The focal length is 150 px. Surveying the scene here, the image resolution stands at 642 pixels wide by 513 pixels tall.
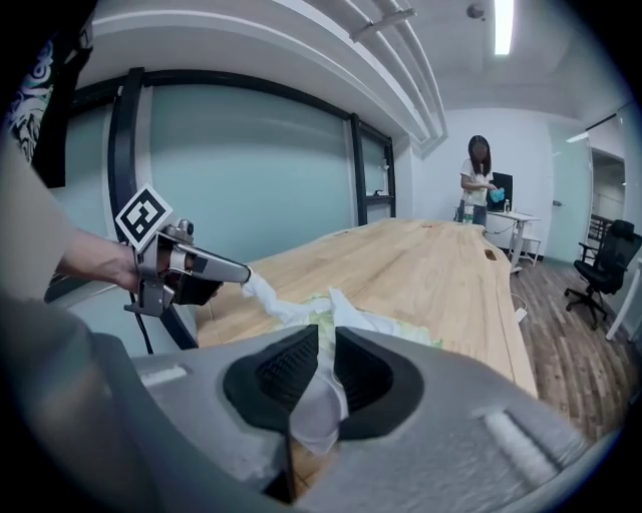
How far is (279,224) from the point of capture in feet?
3.261

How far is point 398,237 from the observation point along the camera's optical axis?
64.6 cm

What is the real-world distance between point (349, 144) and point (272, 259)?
1400 mm

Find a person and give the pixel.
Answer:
(477, 180)

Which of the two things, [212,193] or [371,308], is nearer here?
[371,308]

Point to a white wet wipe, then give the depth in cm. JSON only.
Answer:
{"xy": [269, 299], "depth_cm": 23.2}

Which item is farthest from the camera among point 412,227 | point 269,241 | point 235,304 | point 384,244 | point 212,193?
point 269,241

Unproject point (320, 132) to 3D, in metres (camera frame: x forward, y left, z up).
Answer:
(1.071, 0.035, 0.996)

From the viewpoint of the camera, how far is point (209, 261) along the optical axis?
164 mm

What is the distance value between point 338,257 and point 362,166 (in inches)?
49.29

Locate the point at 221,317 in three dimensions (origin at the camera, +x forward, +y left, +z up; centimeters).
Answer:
(25.6, 20.7, -13.0)

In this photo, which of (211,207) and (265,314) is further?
(211,207)

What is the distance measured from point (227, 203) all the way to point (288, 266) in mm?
590

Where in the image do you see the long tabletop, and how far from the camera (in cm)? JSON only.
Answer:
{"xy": [441, 261], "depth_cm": 37.4}

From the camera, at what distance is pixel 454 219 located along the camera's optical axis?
2.028 meters

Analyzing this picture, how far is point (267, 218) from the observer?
925 mm

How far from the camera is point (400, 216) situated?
82.09 inches

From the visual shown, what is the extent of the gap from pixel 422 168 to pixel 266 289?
10.937 feet

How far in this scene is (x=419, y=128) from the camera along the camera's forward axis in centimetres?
174.4

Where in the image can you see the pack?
(401, 329)

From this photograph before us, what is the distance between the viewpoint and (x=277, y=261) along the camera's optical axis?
53.0 centimetres
